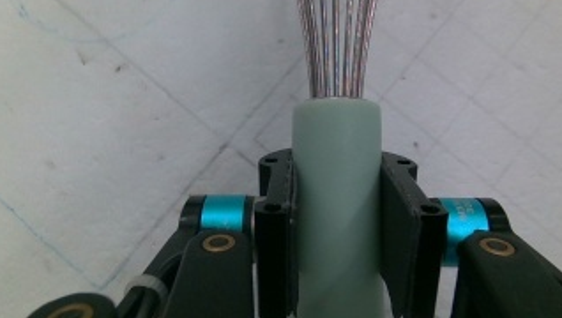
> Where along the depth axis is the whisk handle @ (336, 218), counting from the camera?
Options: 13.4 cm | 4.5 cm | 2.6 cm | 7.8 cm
7.8 cm
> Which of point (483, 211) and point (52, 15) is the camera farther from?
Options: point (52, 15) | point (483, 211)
point (52, 15)
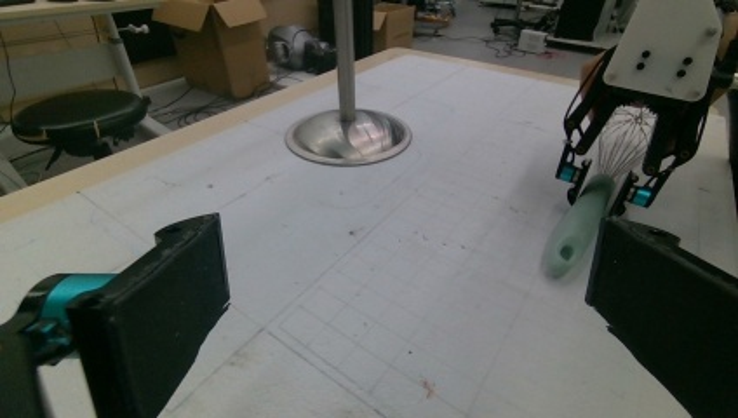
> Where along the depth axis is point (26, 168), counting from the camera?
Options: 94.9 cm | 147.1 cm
147.1 cm
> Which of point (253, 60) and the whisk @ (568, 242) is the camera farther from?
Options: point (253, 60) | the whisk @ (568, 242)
point (253, 60)
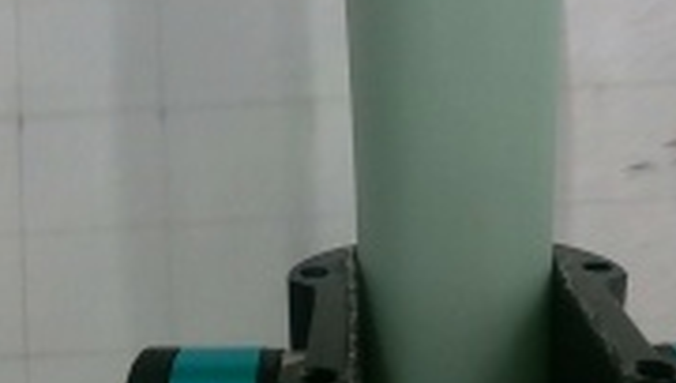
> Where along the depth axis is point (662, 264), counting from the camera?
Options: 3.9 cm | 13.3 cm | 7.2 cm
13.3 cm
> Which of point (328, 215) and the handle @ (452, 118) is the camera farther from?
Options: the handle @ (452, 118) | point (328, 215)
point (328, 215)
